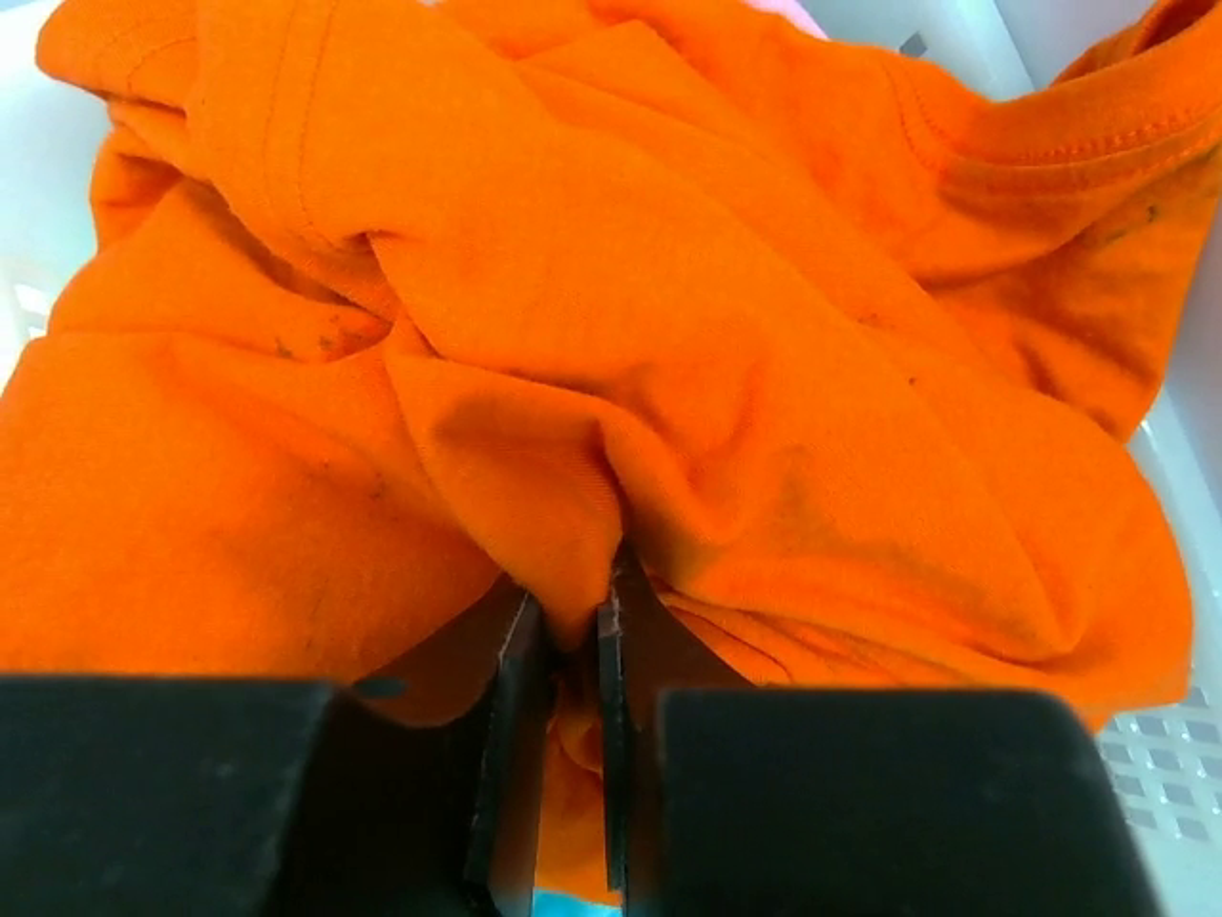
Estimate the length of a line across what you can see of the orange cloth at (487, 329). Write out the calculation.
Physical span ≈ 24.4 cm
Edges: (55, 308), (1163, 362)
Span in pixels = sqrt((1163 - 55)^2 + (362 - 308)^2) = 1109 px
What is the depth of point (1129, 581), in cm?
13.5
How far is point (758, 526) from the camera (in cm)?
11.5
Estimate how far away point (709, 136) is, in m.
0.145
